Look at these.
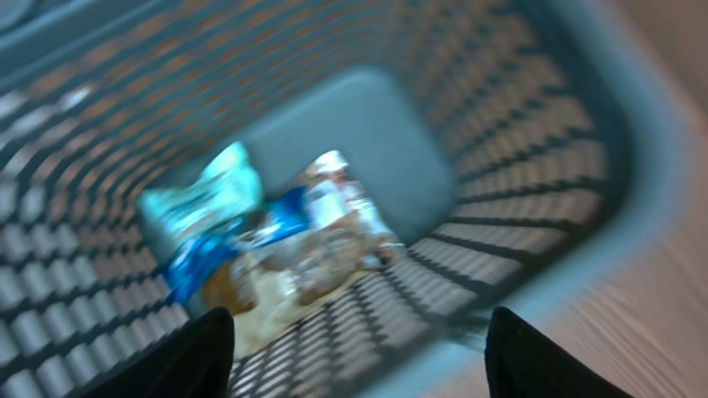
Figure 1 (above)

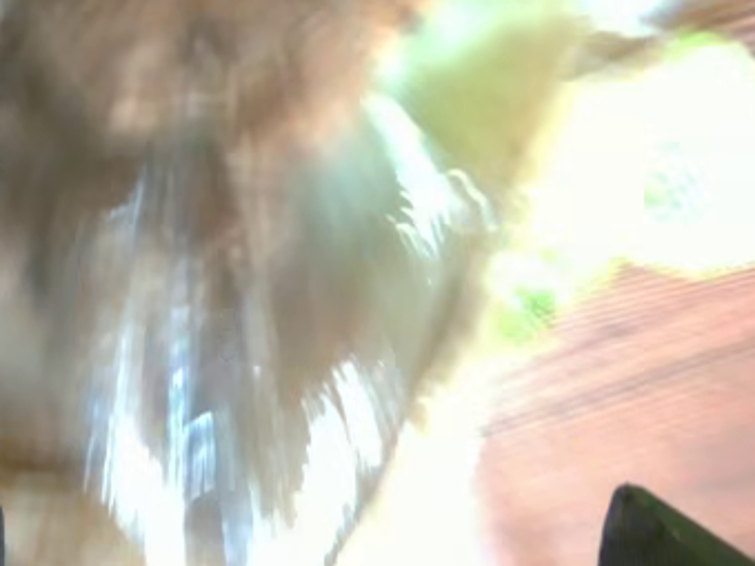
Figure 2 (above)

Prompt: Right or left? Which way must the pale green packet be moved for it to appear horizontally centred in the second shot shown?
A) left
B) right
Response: A

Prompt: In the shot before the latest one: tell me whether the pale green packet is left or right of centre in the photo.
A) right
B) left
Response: B

